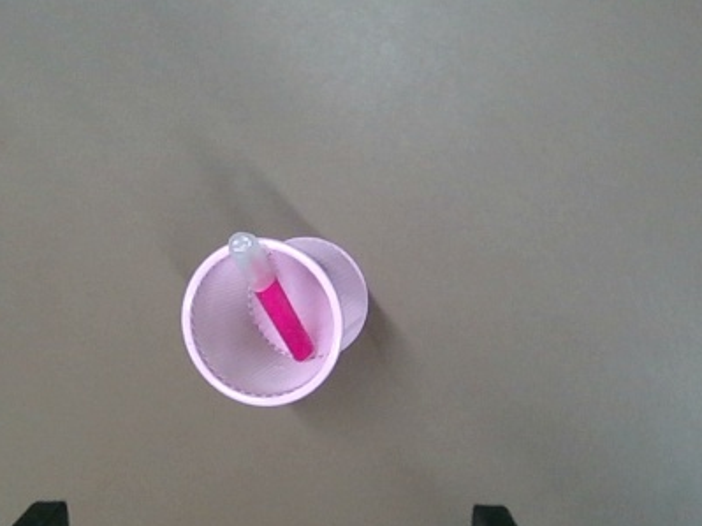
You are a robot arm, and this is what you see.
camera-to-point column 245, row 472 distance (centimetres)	47.1
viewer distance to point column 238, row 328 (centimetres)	42.9
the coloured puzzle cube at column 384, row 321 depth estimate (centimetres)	can't see any coloured puzzle cube
